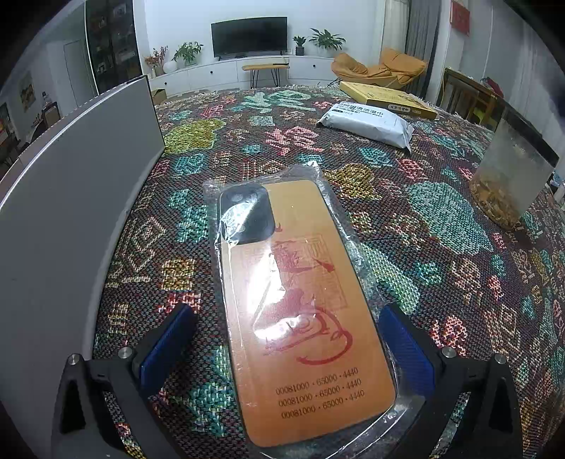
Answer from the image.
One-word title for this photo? Gripper
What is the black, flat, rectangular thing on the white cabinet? It is a television.
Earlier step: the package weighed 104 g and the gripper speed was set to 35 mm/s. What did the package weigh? The package weighed 104 g.
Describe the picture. A robot gripper reaches toward a plastic-wrapped orange-brown item on a dark patterned cloth, with other items and a living room behind it.
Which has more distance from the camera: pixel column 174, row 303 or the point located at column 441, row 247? The point located at column 441, row 247
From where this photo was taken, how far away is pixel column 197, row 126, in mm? 264mm
